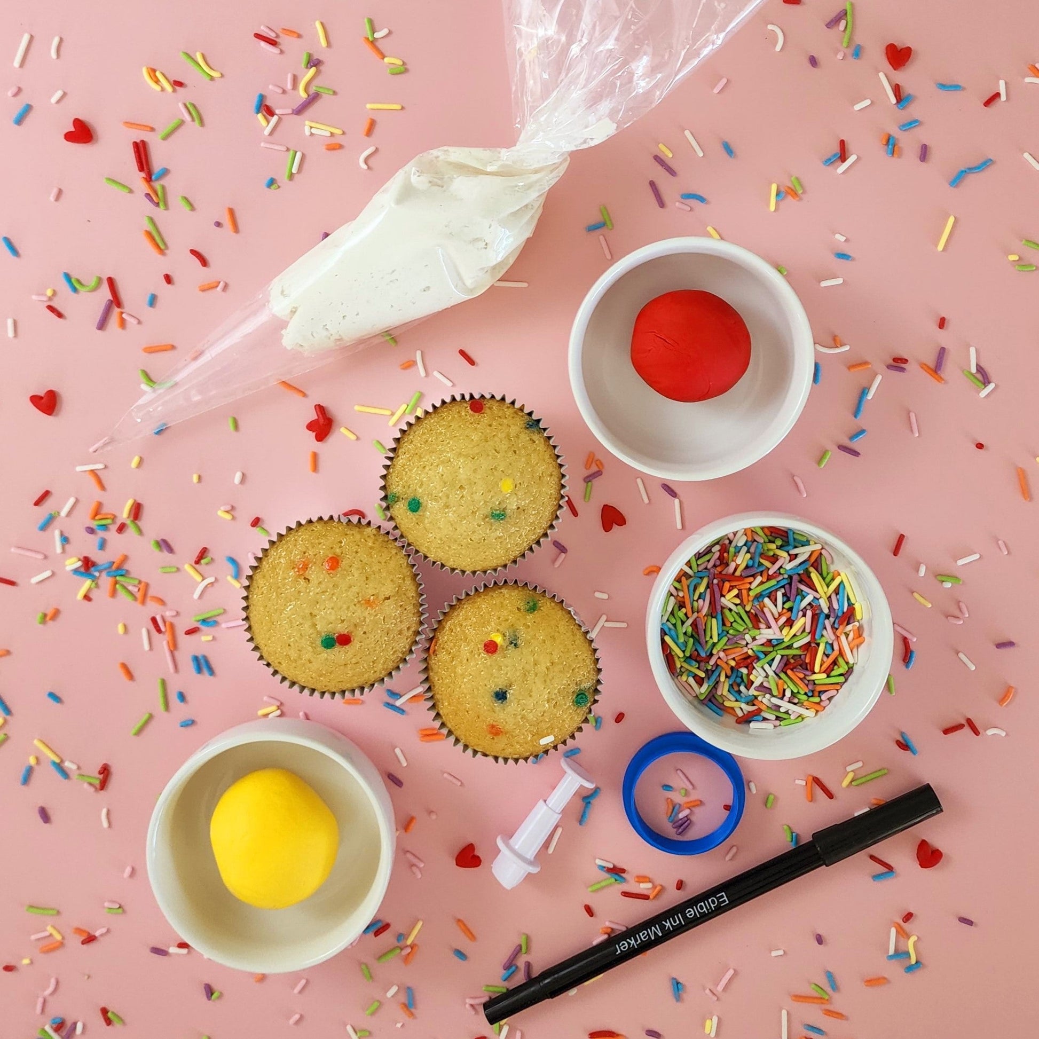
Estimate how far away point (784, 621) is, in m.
0.36
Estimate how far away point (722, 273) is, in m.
0.38
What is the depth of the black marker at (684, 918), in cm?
39.2
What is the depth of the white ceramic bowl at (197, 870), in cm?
37.5
